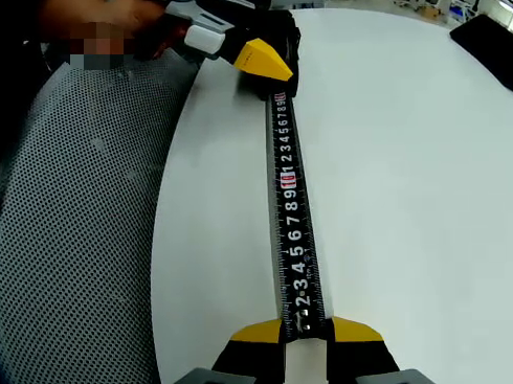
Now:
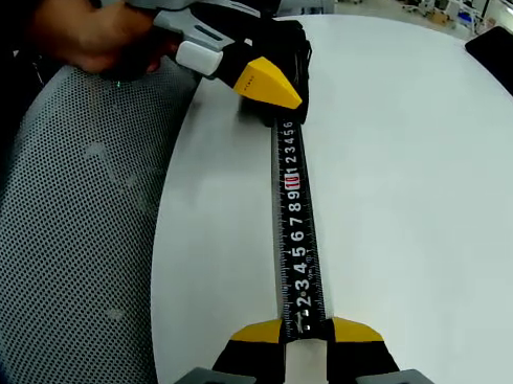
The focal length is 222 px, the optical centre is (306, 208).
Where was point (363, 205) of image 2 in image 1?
[351, 164]
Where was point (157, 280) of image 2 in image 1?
[156, 241]
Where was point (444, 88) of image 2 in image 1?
[429, 71]
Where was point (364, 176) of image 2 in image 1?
[352, 140]
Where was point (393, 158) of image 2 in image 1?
[378, 126]
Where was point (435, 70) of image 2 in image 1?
[420, 56]
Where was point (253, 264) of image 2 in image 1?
[249, 217]
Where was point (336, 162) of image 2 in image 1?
[326, 130]
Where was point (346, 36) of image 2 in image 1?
[336, 27]
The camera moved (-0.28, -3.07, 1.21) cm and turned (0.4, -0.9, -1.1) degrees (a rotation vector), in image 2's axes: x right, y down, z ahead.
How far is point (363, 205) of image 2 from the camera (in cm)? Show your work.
Same point in image 1: (351, 164)
Lens distortion: small
Without the rotation = (351, 164) rotated by (-0.4, 0.9, 1.1) degrees = (355, 166)
Disparity in y = 166 - 205 = -39 px
Pixels from centre = 166 - 208 = -42 px
Depth = (focal length * move down - pixels from centre * move ahead) / disparity = (222 * (-3.07) - (-42) * 1.21) / (-39) = (-681.54 - (-50.82)) / (-39) = -630.72 / (-39) = 16.2 cm
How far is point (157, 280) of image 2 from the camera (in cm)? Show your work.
Same point in image 1: (156, 241)
Lens distortion: too large to triangulate
Depth by eye ≈ 13.8 cm
